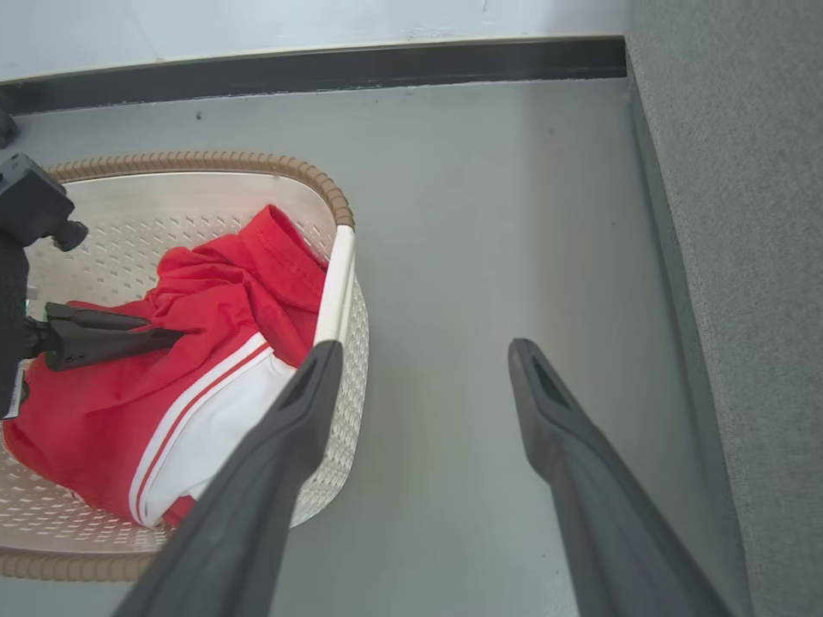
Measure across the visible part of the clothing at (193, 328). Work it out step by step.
Real size ~ 23.2 cm
Edges: (70, 490), (284, 212)
Size in the image = sqrt((284 - 70)**2 + (490 - 212)**2) = 351 px
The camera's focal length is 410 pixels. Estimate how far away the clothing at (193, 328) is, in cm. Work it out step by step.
Distance = focal length * real size / size in the image = 410 * 23.2 / 351 = 27.1 cm
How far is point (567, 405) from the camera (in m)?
0.086
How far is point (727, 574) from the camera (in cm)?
26.5
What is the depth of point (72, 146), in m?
0.510
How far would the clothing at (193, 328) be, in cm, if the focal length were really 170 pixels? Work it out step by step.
Distance = focal length * real size / size in the image = 170 * 23.2 / 351 = 11.2 cm
